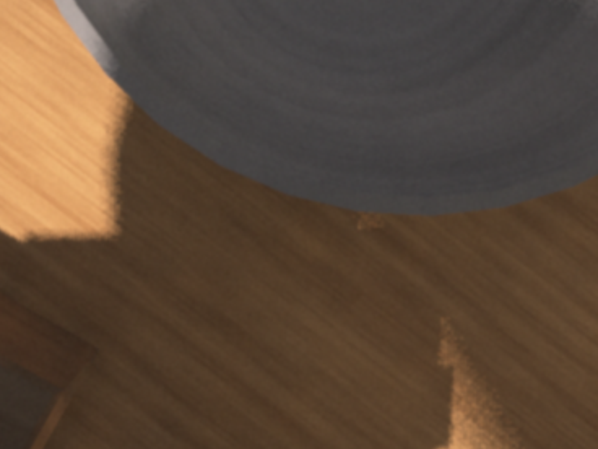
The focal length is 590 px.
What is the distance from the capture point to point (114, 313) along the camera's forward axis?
0.138m

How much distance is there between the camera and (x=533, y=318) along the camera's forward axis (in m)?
0.151

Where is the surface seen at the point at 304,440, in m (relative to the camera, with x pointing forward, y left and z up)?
(0.145, -0.001, -0.052)

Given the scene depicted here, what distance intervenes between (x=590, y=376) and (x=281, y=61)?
0.106 m

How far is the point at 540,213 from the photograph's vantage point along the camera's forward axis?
151 millimetres

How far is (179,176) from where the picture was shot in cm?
13.9

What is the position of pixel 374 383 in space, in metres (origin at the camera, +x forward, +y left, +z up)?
(0.147, -0.018, -0.038)

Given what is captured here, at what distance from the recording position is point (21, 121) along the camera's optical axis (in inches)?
5.27

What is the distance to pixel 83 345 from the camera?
133 mm

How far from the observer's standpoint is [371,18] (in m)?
0.140

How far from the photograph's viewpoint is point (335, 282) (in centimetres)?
14.5

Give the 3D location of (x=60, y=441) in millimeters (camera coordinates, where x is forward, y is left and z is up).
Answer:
(137, 58, -53)

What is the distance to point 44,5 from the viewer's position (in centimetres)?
13.4
